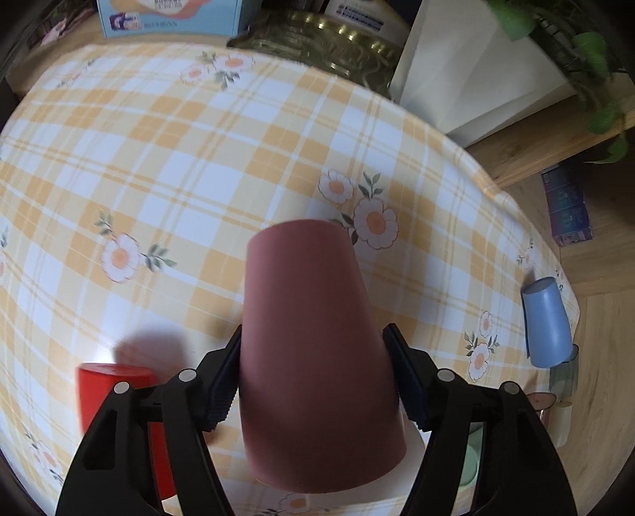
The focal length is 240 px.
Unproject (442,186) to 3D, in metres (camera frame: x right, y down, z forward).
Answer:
(0.118, -0.072, 0.199)

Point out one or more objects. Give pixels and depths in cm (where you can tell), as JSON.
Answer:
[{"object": "red cup", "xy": [95, 391]}, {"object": "dusty-pink cup", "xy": [314, 349], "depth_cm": 7.8}]

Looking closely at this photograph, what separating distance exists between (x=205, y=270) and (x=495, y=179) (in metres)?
0.301

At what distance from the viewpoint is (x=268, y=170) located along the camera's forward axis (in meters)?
0.155

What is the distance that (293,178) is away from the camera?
0.522 feet

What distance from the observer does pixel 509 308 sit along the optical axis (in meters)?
0.217

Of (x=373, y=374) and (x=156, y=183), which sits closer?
(x=373, y=374)

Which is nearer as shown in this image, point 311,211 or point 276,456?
point 276,456

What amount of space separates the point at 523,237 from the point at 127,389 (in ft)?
1.311

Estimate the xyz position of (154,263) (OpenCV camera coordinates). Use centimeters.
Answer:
(-9.7, 0.0, 12.4)

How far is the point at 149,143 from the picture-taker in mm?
131

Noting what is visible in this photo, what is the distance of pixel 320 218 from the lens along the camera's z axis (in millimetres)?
160

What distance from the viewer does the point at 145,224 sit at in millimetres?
125

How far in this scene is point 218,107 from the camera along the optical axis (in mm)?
151

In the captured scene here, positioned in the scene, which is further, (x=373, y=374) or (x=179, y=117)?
(x=179, y=117)

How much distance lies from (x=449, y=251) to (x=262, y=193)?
0.527 ft

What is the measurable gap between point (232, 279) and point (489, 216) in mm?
259

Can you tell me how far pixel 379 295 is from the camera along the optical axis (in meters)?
0.164
